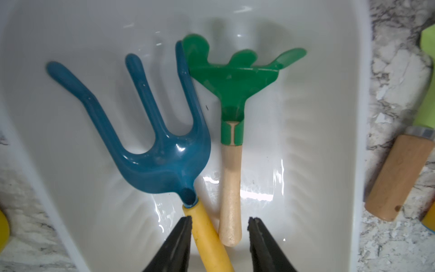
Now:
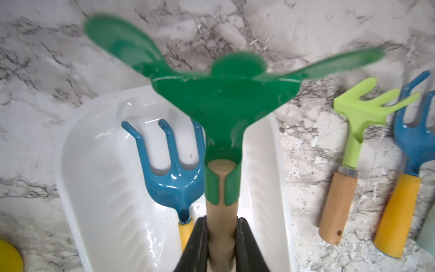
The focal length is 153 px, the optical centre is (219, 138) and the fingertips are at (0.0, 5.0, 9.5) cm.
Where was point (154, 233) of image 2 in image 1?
[162, 205]
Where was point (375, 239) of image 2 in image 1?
[424, 218]
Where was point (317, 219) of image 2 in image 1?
[364, 191]
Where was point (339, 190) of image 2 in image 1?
[408, 156]
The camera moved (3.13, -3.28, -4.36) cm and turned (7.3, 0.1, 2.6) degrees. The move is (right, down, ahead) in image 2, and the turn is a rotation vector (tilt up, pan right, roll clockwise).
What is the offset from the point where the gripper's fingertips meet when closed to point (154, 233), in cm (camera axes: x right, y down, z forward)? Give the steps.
Same point in image 1: (162, 205)
Lens distortion: small
Corrected for the turn = (162, 205) rotated by (-7.3, -0.1, -2.6) degrees = (162, 233)
Parallax in x = 162 - 154 = 8 px, too small to triangulate
Estimated depth ≈ 18.6 cm
Right of the camera ≈ -8.0 cm
Down from the camera ≈ 10.9 cm
Offset = (right, down, depth) - fingertips = (-8.0, 10.9, 18.6) - (0.0, 5.0, 9.5) = (-8.0, 5.9, 9.1) cm
Between the fingers? no
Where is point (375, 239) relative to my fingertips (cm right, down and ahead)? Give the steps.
Same point in image 1: (424, 218)
Lens distortion: small
Corrected for the turn = (424, 218) rotated by (-7.3, -0.1, -2.6) degrees = (443, 234)
Parallax in x = 443 - 375 = 68 px
Pixels from centre = 443 - 219 = 224 px
Depth = (focal length * move right - pixels from centre * move ahead) / parallax = (153 * 3.13 - 224 * (-4.36)) / 68 = (478.89 - (-976.64)) / 68 = 1455.53 / 68 = 21.4 cm
Right of the camera ≈ 22.0 cm
Down from the camera ≈ 13.4 cm
Offset = (right, down, depth) - fingertips = (22.0, 13.4, 21.4) - (0.0, 5.0, 9.5) = (22.0, 8.4, 11.9) cm
Between the fingers? no
